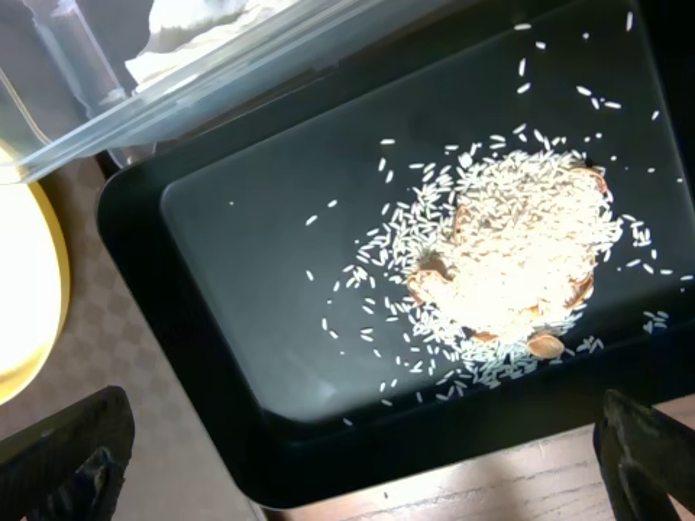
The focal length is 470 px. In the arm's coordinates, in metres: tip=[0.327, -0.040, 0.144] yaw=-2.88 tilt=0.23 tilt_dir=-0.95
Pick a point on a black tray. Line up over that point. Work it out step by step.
Black tray: pixel (212, 255)
Where the gripper would land: (383, 263)
Error right in the picture ≈ -0.092 m
Error up in the picture ≈ 0.001 m
Picture right, in the arm's axes = (cos(yaw), sin(yaw)) = (cos(-2.88), sin(-2.88)) = (-0.966, -0.259)
Picture up, in the arm's axes = (-sin(yaw), cos(yaw)) = (0.259, -0.966)
Move = error right × picture right + error up × picture up = -0.092 × (-0.966, -0.259) + 0.001 × (0.259, -0.966) = (0.089, 0.023) m
Goal = tip + move = (0.327, -0.040) + (0.089, 0.023) = (0.416, -0.017) m
Distance to move = √(0.089² + 0.023²) = 0.092 m
Lined up to begin with (within 0.02 m)? 0.092 ≥ 0.02, so no
